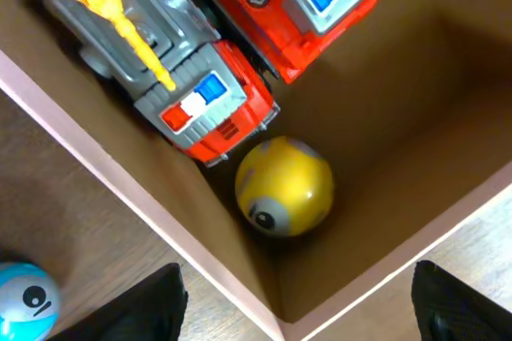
Are my finger tips less than 0.08 meters off from the blue ball located at (24, 289)?
No.
Need the left-right offset of the yellow ball located at (285, 176) wrt the fingertips.
Left 0.008 meters.
How far does the arm still need to advance before the fingertips are even with the yellow ball located at (285, 176)?
0.078 meters.
